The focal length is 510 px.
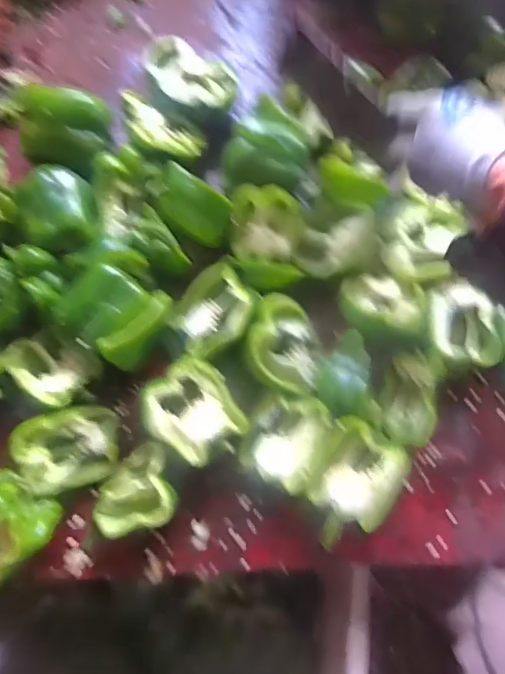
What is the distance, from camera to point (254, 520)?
489 millimetres

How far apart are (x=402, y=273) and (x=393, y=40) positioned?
37.8 centimetres

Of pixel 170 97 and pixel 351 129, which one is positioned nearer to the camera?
pixel 170 97

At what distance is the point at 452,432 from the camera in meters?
0.522

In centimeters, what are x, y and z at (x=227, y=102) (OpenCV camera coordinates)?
(-2.8, -27.6, 60.7)

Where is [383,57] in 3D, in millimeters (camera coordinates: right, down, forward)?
(187, -400, 727)

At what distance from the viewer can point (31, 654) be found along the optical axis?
27.30 inches

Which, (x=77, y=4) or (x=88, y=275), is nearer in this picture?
(x=88, y=275)

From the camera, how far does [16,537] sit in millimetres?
410

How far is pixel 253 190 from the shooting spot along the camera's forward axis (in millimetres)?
526

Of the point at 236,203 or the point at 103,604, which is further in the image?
the point at 103,604

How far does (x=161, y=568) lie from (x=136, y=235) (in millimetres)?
323

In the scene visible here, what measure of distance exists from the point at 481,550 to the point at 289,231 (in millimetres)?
369

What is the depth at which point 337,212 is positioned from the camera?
1.896 feet

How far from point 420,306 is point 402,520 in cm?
21.5

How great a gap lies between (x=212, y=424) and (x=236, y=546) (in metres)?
0.118

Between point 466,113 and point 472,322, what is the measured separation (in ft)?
0.712

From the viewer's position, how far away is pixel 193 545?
48.4 centimetres

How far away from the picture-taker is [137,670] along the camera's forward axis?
62.9 centimetres

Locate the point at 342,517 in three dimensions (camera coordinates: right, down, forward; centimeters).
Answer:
(8.1, 16.1, 45.5)

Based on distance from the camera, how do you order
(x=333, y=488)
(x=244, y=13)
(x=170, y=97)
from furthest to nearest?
(x=244, y=13), (x=170, y=97), (x=333, y=488)

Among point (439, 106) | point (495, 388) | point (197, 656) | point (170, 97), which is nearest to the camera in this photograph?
point (439, 106)

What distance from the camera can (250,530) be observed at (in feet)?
1.600
